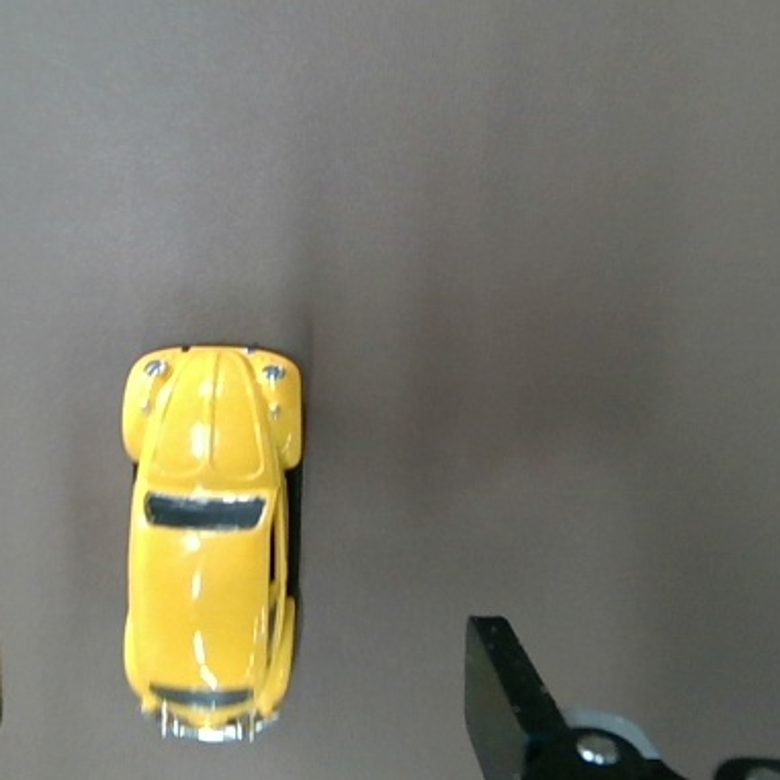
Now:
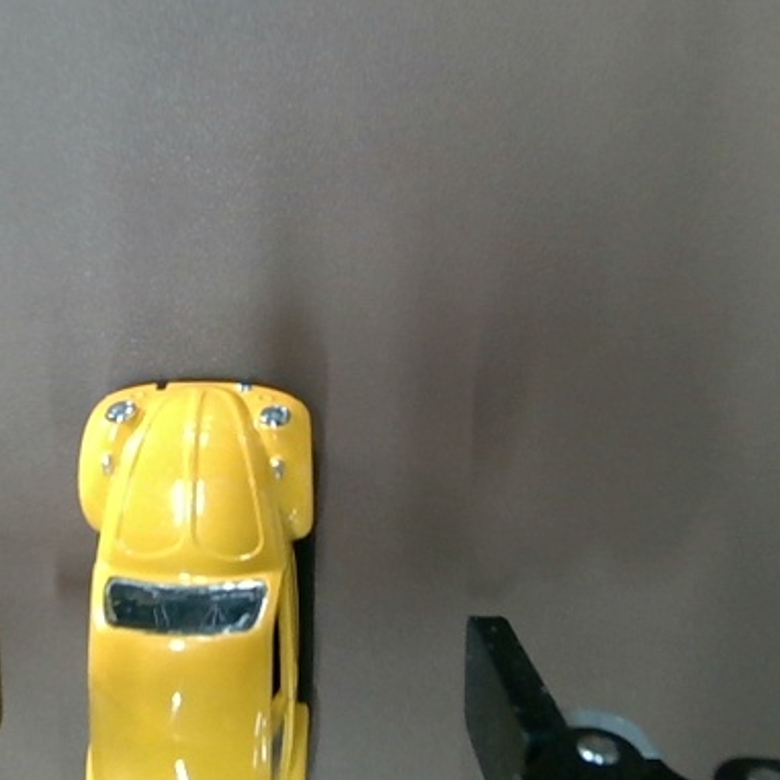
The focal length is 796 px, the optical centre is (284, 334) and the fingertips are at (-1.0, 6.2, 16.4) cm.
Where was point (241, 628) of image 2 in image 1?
[246, 528]
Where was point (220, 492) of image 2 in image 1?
[231, 429]
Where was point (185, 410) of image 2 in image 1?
[204, 368]
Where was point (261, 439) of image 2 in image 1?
[262, 389]
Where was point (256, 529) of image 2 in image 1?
[258, 457]
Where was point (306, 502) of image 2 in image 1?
[296, 439]
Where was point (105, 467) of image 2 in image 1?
[144, 410]
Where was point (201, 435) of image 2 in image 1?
[217, 386]
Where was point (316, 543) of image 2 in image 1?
[303, 475]
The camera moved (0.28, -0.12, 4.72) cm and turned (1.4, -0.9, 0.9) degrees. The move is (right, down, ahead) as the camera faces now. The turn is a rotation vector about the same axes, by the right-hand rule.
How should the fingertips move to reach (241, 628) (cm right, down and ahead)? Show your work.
Match in image 1: (246, 528)
Lens distortion: small
Corrected for the turn = (246, 528) rotated by (-1.4, 0.9, -0.9) degrees = (262, 549)
Disparity in y = 549 − 628 = -79 px
Pixels from centre = 549 − 334 = 215 px
Depth = (focal length × move down − pixels from centre × move ahead) / disparity = (796 × (-0.12) − 215 × 4.72) / (-79) = (-95.52 − 1014.8) / (-79) = -1110.32 / (-79) = 14.1 cm
Right of the camera = (x − centre x) × depth / focal length = (241 − 284) × 14.1 / 796 = -0.8 cm
Down from the camera = (y − centre y) × depth / focal length = (628 − 334) × 14.1 / 796 = 5.2 cm
Offset = (right, down, depth) − fingertips = (-0.8, 5.2, 14.1) − (-1.0, 6.2, 16.4) = (0.2, -1.0, -2.3) cm
Between the fingers? maybe
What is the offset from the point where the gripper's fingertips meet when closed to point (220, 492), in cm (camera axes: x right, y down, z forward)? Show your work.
Match in image 1: (231, 429)
Lens distortion: small
Corrected for the turn = (231, 429) rotated by (-1.4, 0.9, -0.9) degrees = (245, 449)
Disparity in y = 449 − 492 = -43 px
Pixels from centre = 449 − 334 = 115 px
Depth = (focal length × move down − pixels from centre × move ahead) / disparity = (796 × (-0.12) − 115 × 4.72) / (-43) = (-95.52 − 542.8) / (-43) = -638.32 / (-43) = 14.8 cm
Right of the camera = (x − centre x) × depth / focal length = (220 − 284) × 14.8 / 796 = -1.2 cm
Down from the camera = (y − centre y) × depth / focal length = (492 − 334) × 14.8 / 796 = 2.9 cm
Offset = (right, down, depth) − fingertips = (-1.2, 2.9, 14.8) − (-1.0, 6.2, 16.4) = (-0.2, -3.3, -1.6) cm
Between the fingers? no
